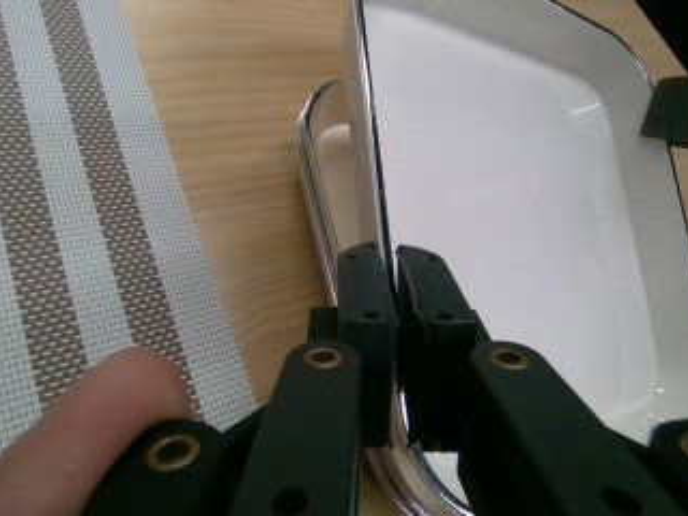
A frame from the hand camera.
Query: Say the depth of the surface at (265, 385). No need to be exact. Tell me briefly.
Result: From where the picture was taken, the surface at (265, 385) is about 13 centimetres away.
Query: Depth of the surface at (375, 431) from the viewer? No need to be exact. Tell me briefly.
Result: Measured from the camera, the surface at (375, 431) is 8 centimetres away.
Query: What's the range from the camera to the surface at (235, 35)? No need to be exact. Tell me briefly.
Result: The distance from the camera to the surface at (235, 35) is 19 centimetres.
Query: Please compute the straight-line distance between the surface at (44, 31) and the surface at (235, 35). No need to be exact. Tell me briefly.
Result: Measured in 3D, the distance from the surface at (44, 31) to the surface at (235, 35) is 7 centimetres.
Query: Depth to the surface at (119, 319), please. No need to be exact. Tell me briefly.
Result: The camera sees the surface at (119, 319) at a depth of 12 centimetres.
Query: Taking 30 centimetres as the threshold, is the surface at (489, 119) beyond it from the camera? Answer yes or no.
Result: No
